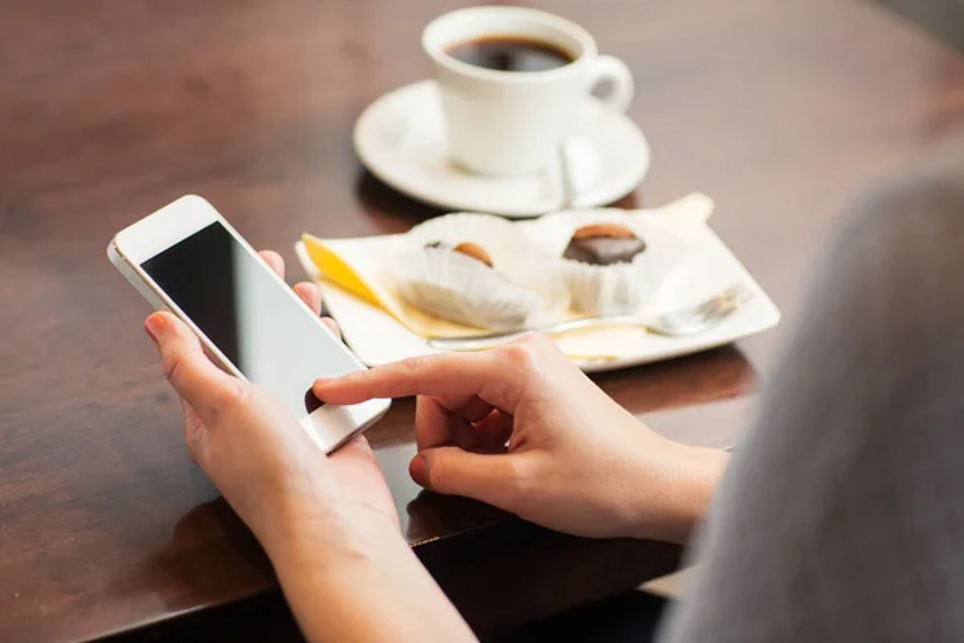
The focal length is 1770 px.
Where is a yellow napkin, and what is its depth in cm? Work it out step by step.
Pixel: (379, 290)
Edges: (322, 277), (704, 222)
Size in the image = sqrt((704 - 322)^2 + (277 - 222)^2) = 386 px
Physical size: about 18.0 cm
Distance = focal length * physical size / size in the image = 1770 * 18.0 / 386 = 82.5 cm
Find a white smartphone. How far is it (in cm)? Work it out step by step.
Pixel: (240, 312)
Edges: (143, 219), (365, 428)
Size in the image = sqrt((365 - 143)^2 + (428 - 219)^2) = 305 px
Physical size: about 12.8 cm
Distance = focal length * physical size / size in the image = 1770 * 12.8 / 305 = 74.3 cm
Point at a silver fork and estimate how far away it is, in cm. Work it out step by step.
Pixel: (653, 325)
Edges: (431, 344), (752, 296)
Size in the image = sqrt((752 - 431)^2 + (344 - 296)^2) = 325 px
Physical size: about 15.2 cm
Distance = focal length * physical size / size in the image = 1770 * 15.2 / 325 = 82.8 cm
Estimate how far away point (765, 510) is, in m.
0.51
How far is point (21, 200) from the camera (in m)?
0.87
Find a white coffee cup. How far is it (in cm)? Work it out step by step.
Pixel: (516, 97)
Edges: (441, 94), (632, 81)
Size in the image = sqrt((632 - 441)^2 + (94 - 81)^2) = 191 px
Physical size: about 9.9 cm
Distance = focal length * physical size / size in the image = 1770 * 9.9 / 191 = 91.7 cm
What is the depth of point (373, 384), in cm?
73.0
